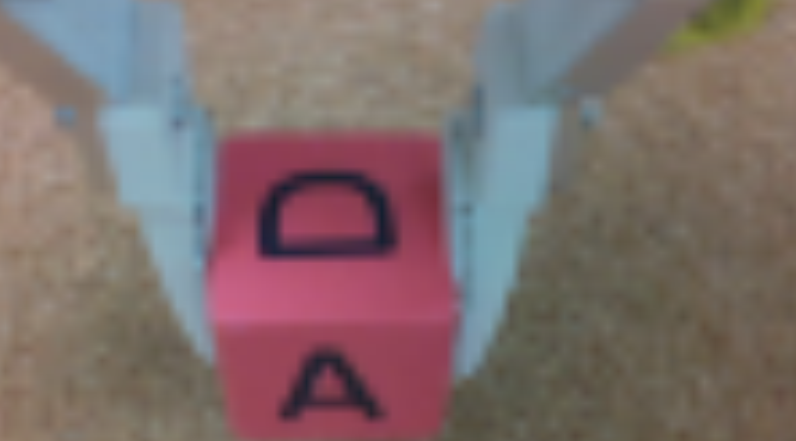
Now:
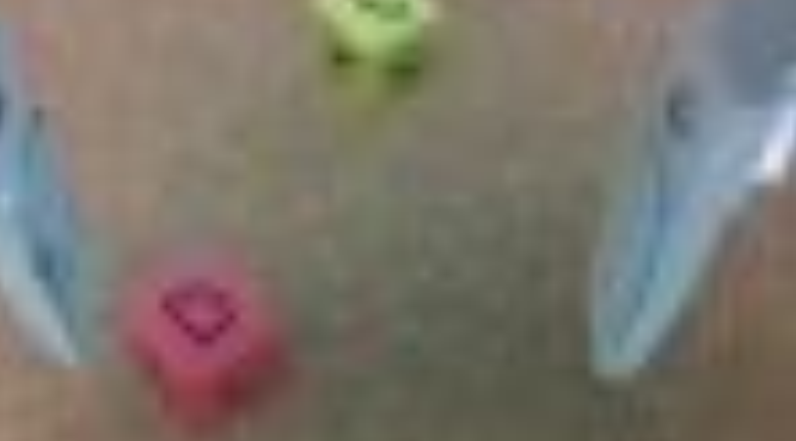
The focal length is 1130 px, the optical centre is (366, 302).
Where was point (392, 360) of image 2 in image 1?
[573, 363]
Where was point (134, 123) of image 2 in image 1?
out of view
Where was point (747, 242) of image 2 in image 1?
out of view
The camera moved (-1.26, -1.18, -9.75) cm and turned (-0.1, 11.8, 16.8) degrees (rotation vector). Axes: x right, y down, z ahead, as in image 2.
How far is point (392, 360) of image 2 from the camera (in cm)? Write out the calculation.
Same point in image 1: (573, 363)
Lens distortion: small
With the camera's turn undone = (573, 363) rotated by (0.1, -11.8, -16.8) degrees = (350, 332)
Disparity in x = 350 - 392 = -42 px
Pixels from centre = 350 - 366 = -16 px
Depth = (focal length * move right - pixels from centre * move ahead) / disparity = (1130 * (-1.26) - (-16) * (-9.75)) / (-42) = (-1423.8 - 156) / (-42) = -1579.8 / (-42) = 37.6 cm
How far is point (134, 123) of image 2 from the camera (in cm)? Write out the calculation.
Same point in image 1: out of view, so can't triangulate
Depth: about 41.4 cm
